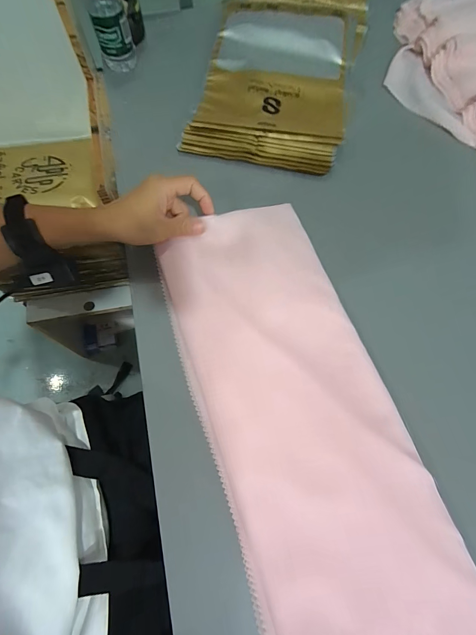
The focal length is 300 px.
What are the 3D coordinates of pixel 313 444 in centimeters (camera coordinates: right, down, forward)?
(8.2, 14.0, 32.1)

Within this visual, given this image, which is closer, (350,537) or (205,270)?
(350,537)

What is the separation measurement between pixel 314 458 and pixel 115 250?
617 mm

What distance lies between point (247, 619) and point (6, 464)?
0.289 meters

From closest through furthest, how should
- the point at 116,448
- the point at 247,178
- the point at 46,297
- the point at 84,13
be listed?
the point at 116,448 < the point at 247,178 < the point at 84,13 < the point at 46,297

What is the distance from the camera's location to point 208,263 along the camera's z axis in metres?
0.395

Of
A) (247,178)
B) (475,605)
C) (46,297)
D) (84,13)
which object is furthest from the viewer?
(46,297)

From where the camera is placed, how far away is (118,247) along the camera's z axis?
70.3 centimetres

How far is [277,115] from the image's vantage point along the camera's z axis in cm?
52.3

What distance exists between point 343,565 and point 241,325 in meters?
0.269

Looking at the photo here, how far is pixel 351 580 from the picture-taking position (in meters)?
0.283

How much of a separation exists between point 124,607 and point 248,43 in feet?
2.940

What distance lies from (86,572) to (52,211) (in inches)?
16.02

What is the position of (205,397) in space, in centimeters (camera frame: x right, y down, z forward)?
(-3.9, 9.9, 35.8)

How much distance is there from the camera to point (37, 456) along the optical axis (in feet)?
1.040

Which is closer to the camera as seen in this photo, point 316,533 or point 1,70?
point 316,533

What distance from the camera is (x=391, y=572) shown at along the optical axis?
282mm

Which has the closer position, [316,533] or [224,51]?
[316,533]

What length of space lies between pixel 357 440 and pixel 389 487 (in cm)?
5.2

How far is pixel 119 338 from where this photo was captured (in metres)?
1.085

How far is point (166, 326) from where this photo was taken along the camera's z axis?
0.423m

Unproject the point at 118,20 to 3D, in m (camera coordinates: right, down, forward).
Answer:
(-0.193, -0.475, 0.513)

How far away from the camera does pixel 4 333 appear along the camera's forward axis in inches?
42.12
